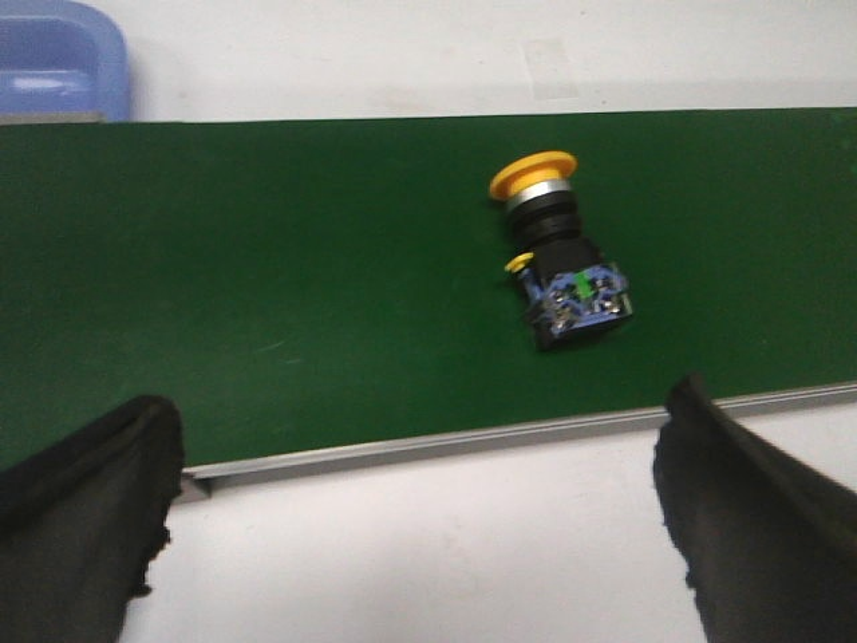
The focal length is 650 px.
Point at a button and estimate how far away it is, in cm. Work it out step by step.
Location: (561, 256)
Opposite edges: (520, 158), (590, 333)
Span in the image = sqrt((590 - 520)**2 + (333 - 158)**2) = 188 px
Physical span ~ 8.2 cm
Depth = focal length * physical span / span in the image = 650 * 8.2 / 188 = 28.4 cm
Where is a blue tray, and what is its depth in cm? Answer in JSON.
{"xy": [54, 60], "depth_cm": 35.8}
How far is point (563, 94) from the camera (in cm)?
42.6
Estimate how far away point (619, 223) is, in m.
0.312
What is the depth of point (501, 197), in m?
0.303
